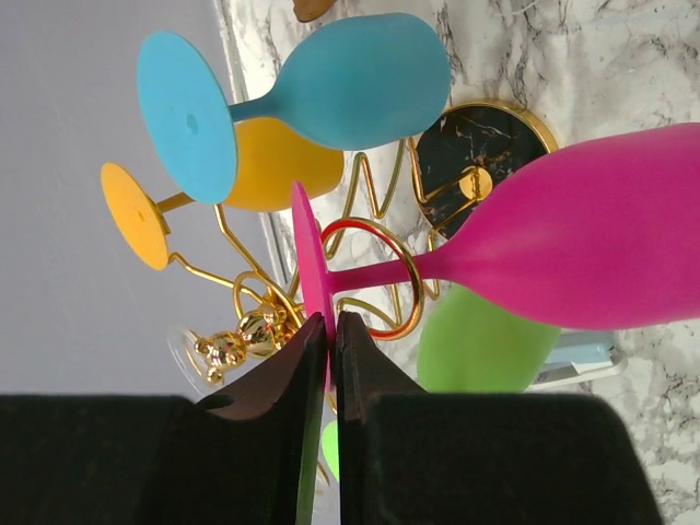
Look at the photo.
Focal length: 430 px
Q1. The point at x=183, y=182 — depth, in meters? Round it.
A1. 0.22m.

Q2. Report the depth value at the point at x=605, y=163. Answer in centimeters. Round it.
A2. 15cm.

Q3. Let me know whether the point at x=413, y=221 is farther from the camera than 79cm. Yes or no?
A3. No.

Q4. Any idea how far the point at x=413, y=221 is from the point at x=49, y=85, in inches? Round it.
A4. 18in.

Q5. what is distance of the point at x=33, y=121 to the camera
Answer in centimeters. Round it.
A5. 48cm.

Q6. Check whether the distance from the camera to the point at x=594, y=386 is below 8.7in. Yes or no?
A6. No.

